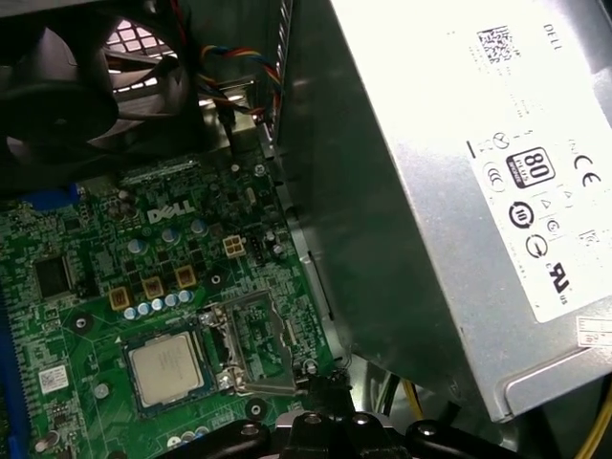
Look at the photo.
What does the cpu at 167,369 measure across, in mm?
32 millimetres

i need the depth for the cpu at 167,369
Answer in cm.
20.0 centimetres

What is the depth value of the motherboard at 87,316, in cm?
20.6 centimetres

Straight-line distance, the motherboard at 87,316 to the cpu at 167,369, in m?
0.054 metres

